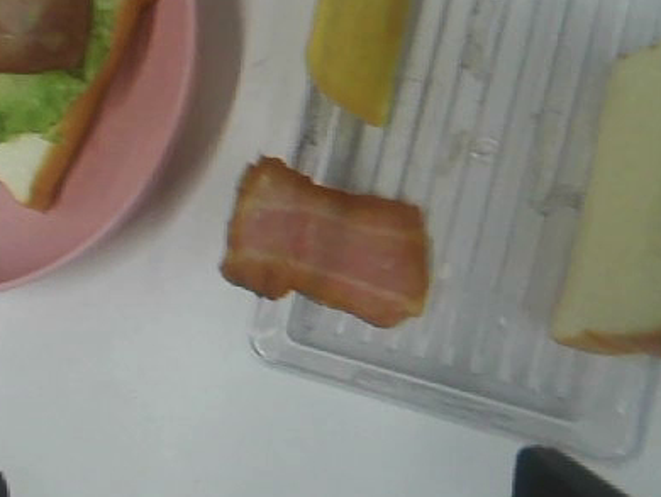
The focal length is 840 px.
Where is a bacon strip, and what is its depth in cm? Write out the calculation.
Position in the image: (338, 246)
Edges: (318, 301), (345, 191)
Size in pixels = sqrt((345 - 318)^2 + (301 - 191)^2) = 113 px
True size ≈ 4.5 cm
Depth = focal length * true size / size in pixels = 840 * 4.5 / 113 = 33.5 cm
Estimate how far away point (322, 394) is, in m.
0.34
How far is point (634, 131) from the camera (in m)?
0.28
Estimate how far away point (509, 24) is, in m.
0.33
